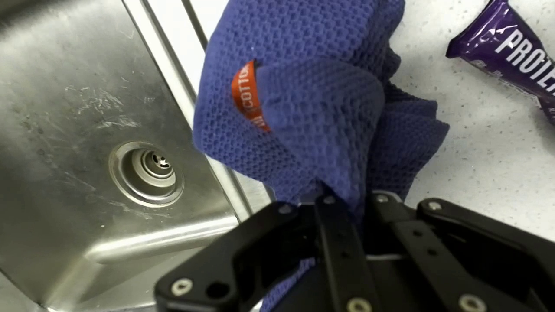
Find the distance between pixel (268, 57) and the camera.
14.6 cm.

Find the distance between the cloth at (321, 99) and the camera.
12.7 cm.

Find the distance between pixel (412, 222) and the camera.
10.5 cm.

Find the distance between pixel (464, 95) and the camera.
24.8 cm.

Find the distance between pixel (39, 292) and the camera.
46.4 cm.

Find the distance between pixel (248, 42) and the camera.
14.8 cm.

